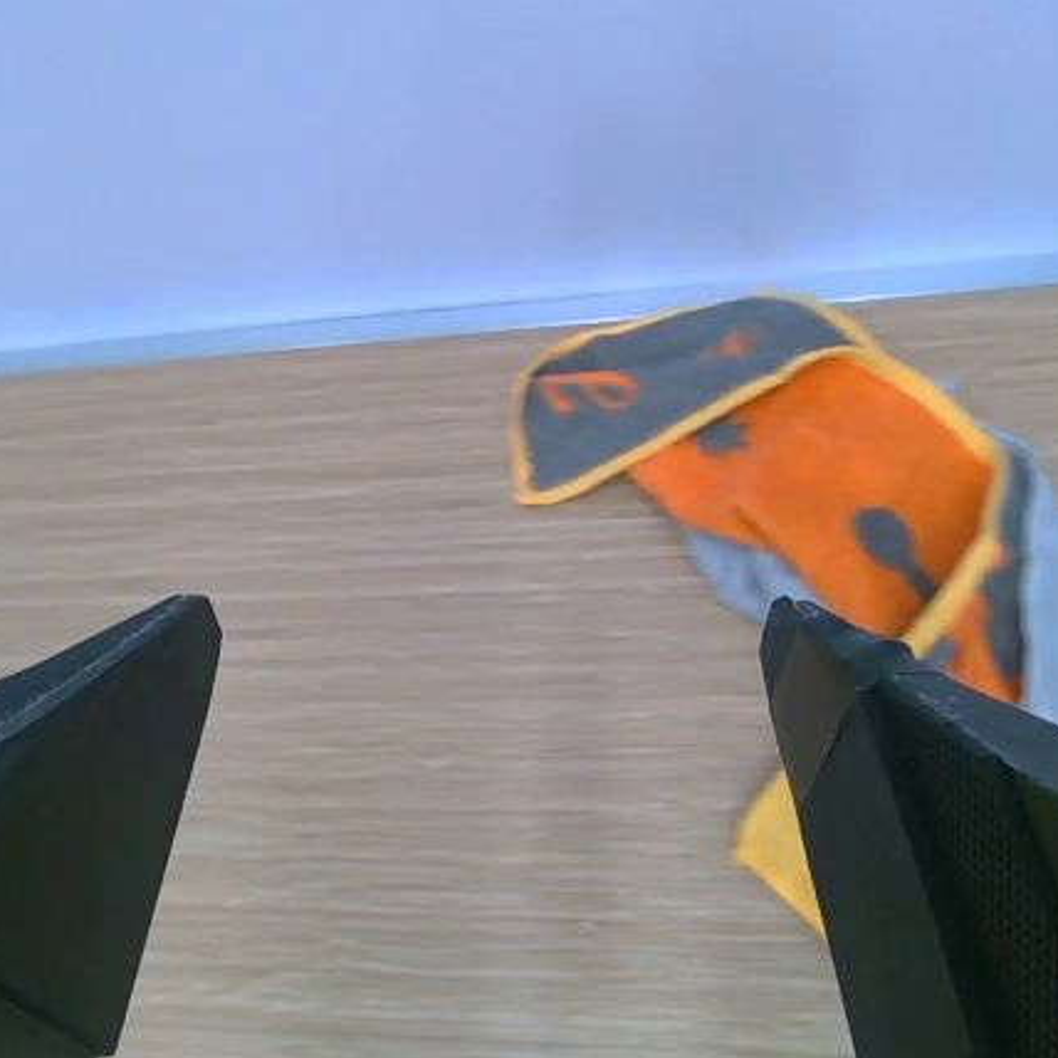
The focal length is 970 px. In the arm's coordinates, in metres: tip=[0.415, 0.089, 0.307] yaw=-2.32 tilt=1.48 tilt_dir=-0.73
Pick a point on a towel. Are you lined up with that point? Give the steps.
Towel: at (821, 473)
Going straight down, the gripper lands at: (644, 953)
Gap right in the picture ≈ 0.100 m
Gap up in the picture ≈ 0.194 m
Picture right, in the arm's axes = (cos(yaw), sin(yaw)) = (cos(-2.32), sin(-2.32)) = (-0.681, -0.732)
Picture up, in the arm's axes = (-sin(yaw), cos(yaw)) = (0.732, -0.681)
Move = gap right × picture right + gap up × picture up = 0.100 × (-0.681, -0.732) + 0.194 × (0.732, -0.681) = (0.074, -0.205) m
Goal = tip + move = (0.415, 0.089) + (0.074, -0.205) = (0.489, -0.116) m
Distance to move = √(0.074² + (-0.205)²) = 0.218 m
Lined up (within 0.02 m)? 0.218 ≥ 0.02, so no
